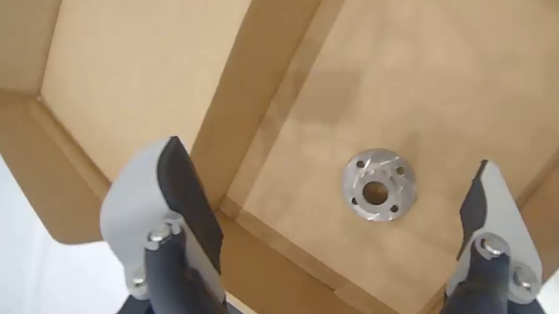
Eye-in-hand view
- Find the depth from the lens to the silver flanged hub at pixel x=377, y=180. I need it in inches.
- 9.0 in.
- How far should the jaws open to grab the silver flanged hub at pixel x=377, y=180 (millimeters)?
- 55 mm.
